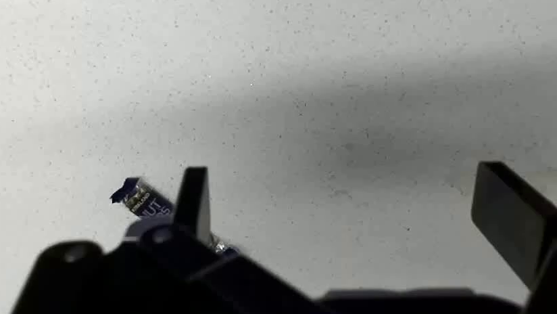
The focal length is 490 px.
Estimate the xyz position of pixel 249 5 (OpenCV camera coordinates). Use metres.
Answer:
(-0.031, -0.159, 0.506)

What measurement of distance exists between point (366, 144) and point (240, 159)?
5.78 inches

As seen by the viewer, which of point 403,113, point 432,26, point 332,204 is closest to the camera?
point 432,26

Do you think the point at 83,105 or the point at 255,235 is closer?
the point at 83,105

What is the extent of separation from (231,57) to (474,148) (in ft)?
0.983

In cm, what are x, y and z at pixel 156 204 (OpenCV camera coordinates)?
(-14.3, 5.5, 57.3)

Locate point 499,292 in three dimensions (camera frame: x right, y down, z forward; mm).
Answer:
(283, 172, 665)

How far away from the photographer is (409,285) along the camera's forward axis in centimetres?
65.3

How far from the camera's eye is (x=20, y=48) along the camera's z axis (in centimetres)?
50.7

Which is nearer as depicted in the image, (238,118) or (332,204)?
(238,118)

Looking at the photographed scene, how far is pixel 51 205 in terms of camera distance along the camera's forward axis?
1.898 ft

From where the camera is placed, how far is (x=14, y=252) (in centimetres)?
60.0

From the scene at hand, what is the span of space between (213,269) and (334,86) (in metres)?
0.468

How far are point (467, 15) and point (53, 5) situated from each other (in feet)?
1.427

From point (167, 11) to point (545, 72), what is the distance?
0.417 metres

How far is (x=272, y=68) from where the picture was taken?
53.4 centimetres

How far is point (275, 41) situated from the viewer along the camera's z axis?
0.523 meters

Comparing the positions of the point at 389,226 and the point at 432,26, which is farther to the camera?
the point at 389,226

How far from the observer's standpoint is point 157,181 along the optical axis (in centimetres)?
57.6

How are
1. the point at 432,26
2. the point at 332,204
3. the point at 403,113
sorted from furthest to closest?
1. the point at 332,204
2. the point at 403,113
3. the point at 432,26

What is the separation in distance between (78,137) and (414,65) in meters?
0.384

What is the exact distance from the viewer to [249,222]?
60.5 centimetres

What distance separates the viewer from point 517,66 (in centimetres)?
55.2
